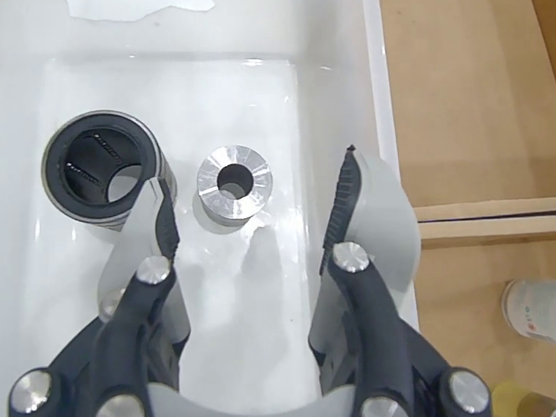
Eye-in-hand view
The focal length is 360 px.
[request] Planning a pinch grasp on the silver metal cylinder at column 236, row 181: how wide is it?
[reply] 3.9 cm
